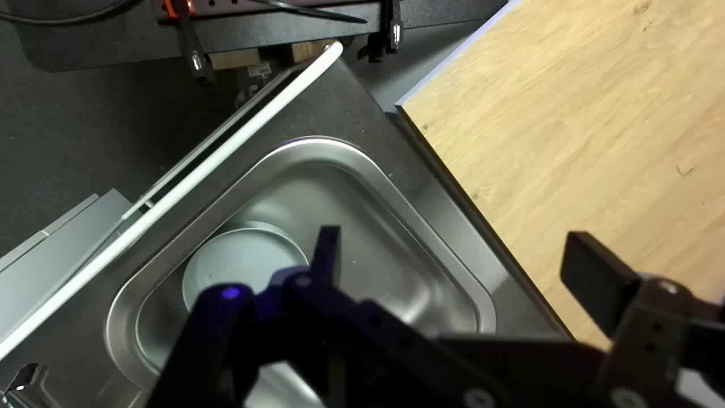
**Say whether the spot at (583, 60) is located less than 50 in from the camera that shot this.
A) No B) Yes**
B

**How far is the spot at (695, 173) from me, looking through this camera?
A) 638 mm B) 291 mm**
A

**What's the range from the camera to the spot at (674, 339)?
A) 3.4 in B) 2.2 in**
A

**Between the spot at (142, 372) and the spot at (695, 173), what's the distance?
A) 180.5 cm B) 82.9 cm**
B

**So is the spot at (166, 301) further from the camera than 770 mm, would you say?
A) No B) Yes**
A

